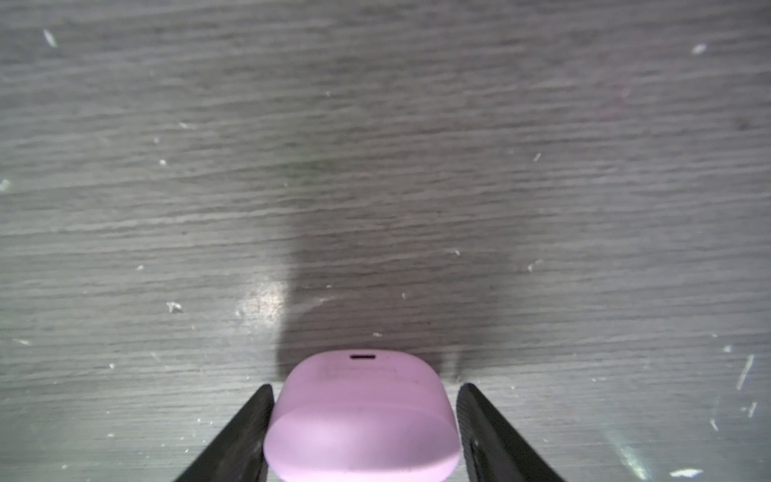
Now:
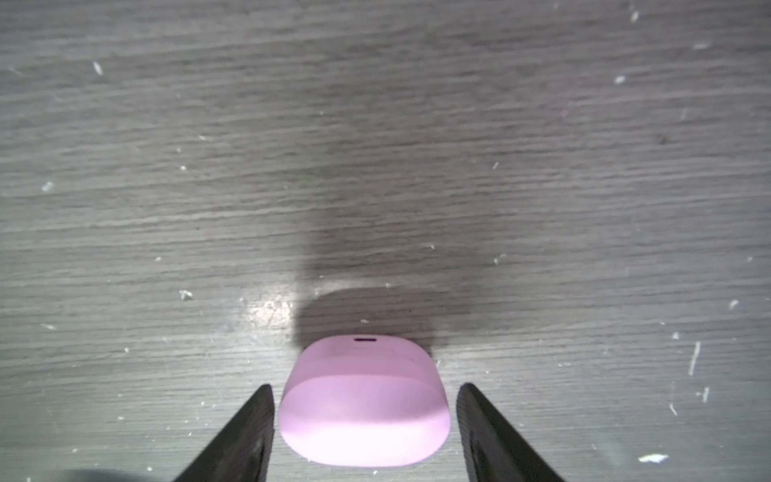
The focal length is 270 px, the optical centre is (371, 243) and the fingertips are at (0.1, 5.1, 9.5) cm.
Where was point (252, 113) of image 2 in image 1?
[243, 94]
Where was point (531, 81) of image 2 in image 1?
[588, 51]
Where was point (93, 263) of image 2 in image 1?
[65, 273]
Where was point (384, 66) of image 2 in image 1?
[407, 33]
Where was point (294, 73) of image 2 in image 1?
[293, 43]
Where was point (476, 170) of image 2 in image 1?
[513, 163]
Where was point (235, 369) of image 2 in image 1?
[233, 385]
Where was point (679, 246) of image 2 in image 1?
[744, 250]
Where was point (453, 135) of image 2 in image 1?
[489, 120]
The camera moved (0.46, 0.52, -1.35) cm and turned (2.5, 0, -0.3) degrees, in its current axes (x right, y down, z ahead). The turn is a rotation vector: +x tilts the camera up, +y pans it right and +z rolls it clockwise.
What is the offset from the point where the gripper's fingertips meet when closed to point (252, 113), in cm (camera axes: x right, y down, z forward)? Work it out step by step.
In image 1: (243, 94)
Lens distortion: small
Corrected for the turn = (243, 94) rotated by (-2.5, 0, 0.3) degrees = (247, 108)
Parallax in x = 247 − 252 = -5 px, too small to triangulate
Depth ≈ 8.2 cm
Right of the camera ≈ -3.6 cm
Down from the camera ≈ -3.7 cm
From the fingertips = (right, down, depth) − fingertips = (-3.6, -3.7, 8.2) − (0.1, 5.1, 9.5) = (-3.7, -8.8, -1.3) cm
Between the fingers? no
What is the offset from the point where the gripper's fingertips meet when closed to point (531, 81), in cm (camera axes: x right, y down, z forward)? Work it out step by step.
In image 1: (588, 51)
Lens distortion: small
Corrected for the turn = (588, 51) rotated by (-2.5, 0, 0.3) degrees = (583, 69)
Parallax in x = 583 − 531 = 52 px
Pixels from centre = 583 − 371 = 212 px
Depth = (focal length × move right − pixels from centre × move ahead) / parallax = (270 × 0.46 − 212 × (-1.35)) / 52 = (124.2 − (-286.2)) / 52 = 410.4 / 52 = 7.9 cm
Right of the camera ≈ 4.7 cm
Down from the camera ≈ -4.4 cm
From the fingertips = (right, down, depth) − fingertips = (4.7, -4.4, 7.9) − (0.1, 5.1, 9.5) = (4.6, -9.5, -1.6) cm
Between the fingers? no
